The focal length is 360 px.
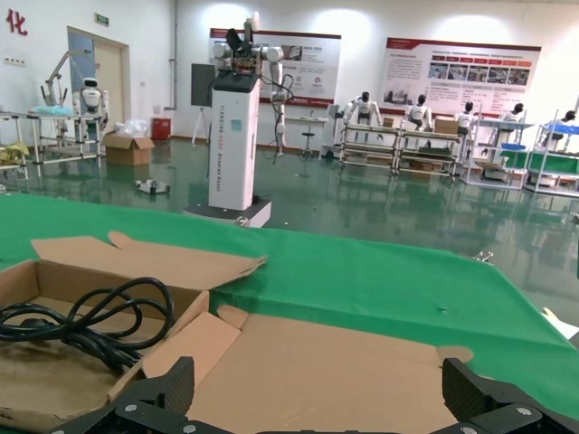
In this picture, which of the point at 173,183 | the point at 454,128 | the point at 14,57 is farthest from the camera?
the point at 454,128

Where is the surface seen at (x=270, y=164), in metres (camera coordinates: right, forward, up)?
(-0.365, 6.046, 0.937)

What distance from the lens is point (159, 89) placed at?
6.99 meters

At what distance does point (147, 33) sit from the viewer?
258.59 inches

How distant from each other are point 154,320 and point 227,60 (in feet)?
8.37

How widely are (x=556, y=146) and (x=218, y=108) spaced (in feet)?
17.68

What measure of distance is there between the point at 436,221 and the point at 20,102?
19.257 feet

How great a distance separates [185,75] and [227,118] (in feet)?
17.12

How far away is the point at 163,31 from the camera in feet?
22.40

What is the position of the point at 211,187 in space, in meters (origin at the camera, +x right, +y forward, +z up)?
(-0.594, 2.627, 0.234)

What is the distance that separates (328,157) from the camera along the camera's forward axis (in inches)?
268.25

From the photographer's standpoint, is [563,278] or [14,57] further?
[14,57]

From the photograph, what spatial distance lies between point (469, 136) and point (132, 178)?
5.42 metres

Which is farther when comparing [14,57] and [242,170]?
[14,57]

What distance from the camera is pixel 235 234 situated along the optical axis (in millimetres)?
753

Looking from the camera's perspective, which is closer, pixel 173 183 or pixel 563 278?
pixel 563 278

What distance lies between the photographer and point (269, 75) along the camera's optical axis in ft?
8.88

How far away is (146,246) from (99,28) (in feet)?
22.25

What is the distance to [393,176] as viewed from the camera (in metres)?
6.01

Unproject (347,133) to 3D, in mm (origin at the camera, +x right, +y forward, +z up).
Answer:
(1025, 6454, 1562)

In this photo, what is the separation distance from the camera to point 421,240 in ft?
10.85

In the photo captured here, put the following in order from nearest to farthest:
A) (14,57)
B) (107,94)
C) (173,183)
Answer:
(173,183) < (14,57) < (107,94)

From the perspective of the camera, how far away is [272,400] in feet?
0.98
